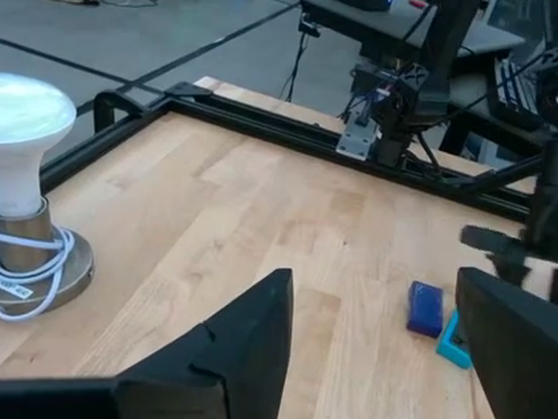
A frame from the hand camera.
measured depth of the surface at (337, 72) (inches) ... 142.8
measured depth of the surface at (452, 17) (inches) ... 21.1
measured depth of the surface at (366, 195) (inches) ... 24.7
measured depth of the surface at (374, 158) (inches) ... 26.8
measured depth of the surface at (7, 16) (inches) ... 130.4
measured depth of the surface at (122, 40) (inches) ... 133.7
